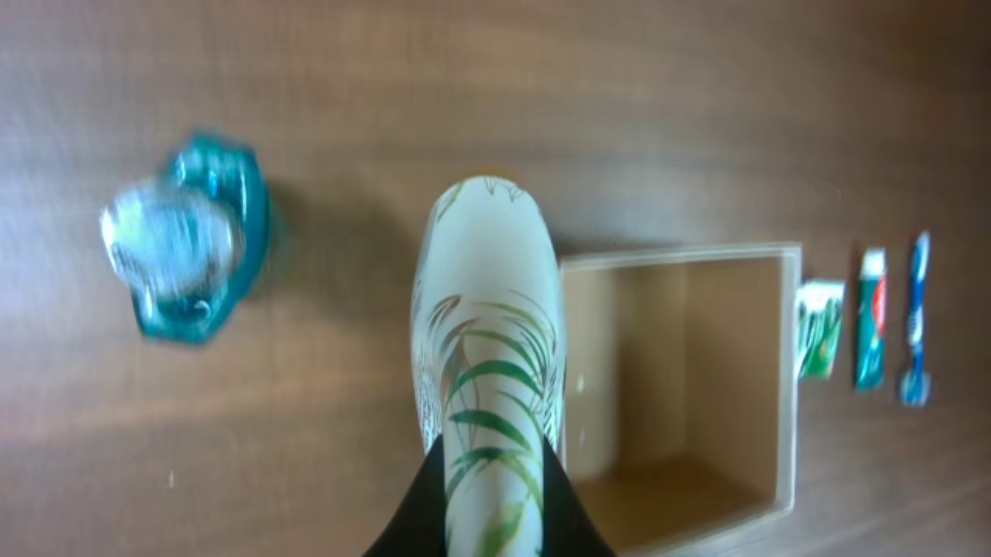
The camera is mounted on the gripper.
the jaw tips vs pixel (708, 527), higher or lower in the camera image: Higher
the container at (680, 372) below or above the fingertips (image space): Above
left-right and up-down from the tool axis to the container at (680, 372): Right: 15.8cm; down: 18.9cm
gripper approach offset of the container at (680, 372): 28.2cm
